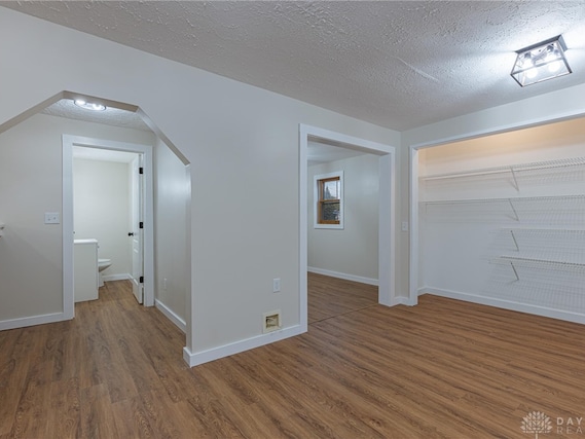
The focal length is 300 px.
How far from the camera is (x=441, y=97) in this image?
9.47ft

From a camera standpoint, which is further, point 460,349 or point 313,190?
point 313,190

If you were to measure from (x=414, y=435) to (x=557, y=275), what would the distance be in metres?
2.99

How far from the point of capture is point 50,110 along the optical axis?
3286mm

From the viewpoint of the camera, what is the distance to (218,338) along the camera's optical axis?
2.50 m

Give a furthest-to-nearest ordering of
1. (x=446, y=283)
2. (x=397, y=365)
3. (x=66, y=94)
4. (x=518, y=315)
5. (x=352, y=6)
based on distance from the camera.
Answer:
(x=446, y=283) → (x=518, y=315) → (x=397, y=365) → (x=66, y=94) → (x=352, y=6)

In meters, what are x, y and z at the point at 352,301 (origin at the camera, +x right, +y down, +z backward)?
(0.85, 1.17, -4.20)

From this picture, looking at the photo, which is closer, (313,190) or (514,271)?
(514,271)

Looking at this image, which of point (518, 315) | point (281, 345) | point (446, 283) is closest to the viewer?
point (281, 345)

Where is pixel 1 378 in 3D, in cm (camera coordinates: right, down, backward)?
(-206, 113, -222)

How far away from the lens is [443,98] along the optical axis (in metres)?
2.91

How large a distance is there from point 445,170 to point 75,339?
496cm

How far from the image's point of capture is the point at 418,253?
173 inches

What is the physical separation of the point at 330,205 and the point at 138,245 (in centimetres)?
367

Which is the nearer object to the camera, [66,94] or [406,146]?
[66,94]

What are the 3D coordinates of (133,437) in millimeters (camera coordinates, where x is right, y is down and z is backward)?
(-840, 1155, -1627)

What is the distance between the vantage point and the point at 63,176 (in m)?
3.53

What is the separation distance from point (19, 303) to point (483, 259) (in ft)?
18.1

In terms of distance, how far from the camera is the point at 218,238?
2513mm

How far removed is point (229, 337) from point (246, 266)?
0.61 meters

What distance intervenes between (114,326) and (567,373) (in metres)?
4.11

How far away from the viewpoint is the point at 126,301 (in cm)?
433

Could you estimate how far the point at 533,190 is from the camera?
348 cm
